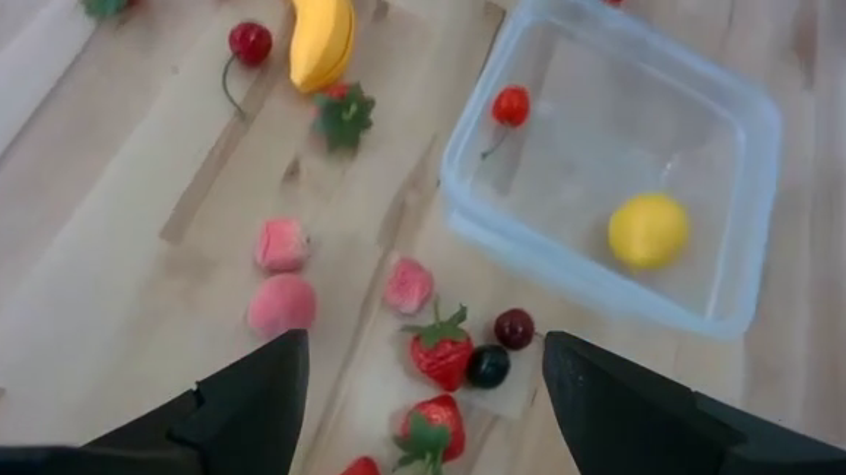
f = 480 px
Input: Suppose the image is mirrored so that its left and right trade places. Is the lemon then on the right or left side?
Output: left
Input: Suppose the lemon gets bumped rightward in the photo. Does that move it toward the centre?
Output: no
